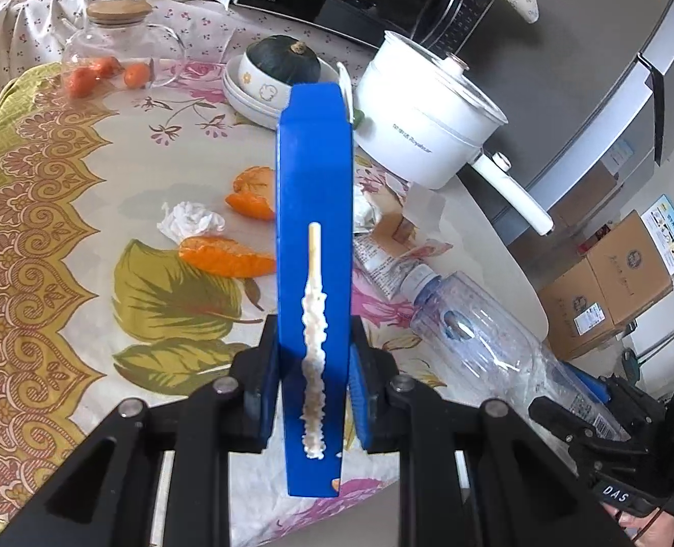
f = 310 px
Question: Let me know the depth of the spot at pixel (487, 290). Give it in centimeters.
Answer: 41.9 centimeters.

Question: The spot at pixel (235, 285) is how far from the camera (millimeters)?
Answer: 244 millimeters.

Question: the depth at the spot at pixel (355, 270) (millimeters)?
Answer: 315 millimeters.

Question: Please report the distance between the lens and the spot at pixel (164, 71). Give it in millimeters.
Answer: 340 millimeters.

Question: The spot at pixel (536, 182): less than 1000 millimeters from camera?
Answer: Yes.

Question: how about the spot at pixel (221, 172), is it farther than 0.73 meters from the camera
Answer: No.

